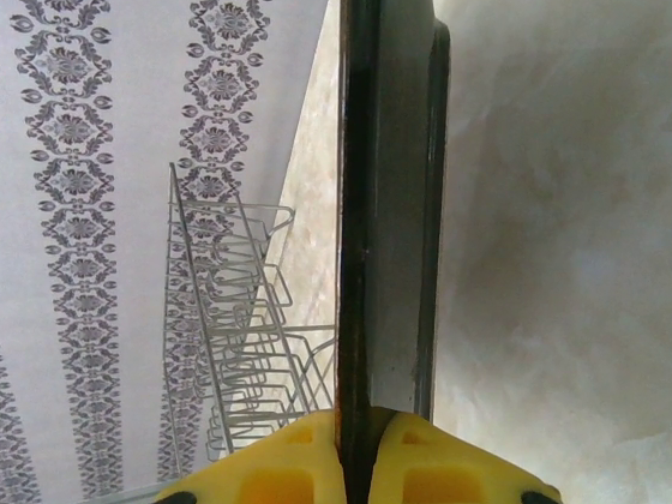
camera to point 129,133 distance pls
464 millimeters
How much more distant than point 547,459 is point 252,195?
345 millimeters
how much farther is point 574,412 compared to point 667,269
36 millimeters
